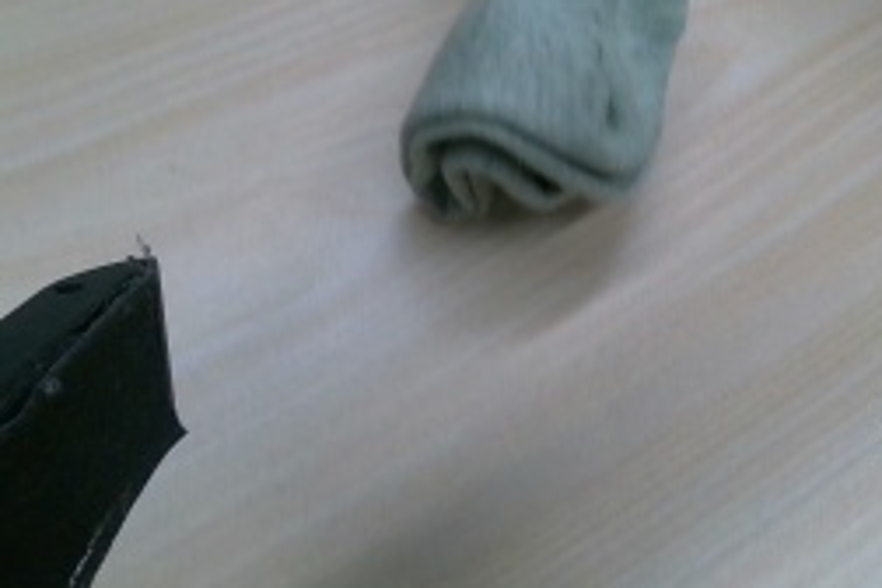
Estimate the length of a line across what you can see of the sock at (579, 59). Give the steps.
True span ≈ 5.0 cm
Opposite edges: (452, 31), (667, 79)
Span in pixels = √((667 − 452)² + (79 − 31)²) = 220 px
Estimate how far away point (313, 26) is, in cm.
20.2
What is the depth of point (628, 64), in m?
0.162
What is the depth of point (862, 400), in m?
0.167
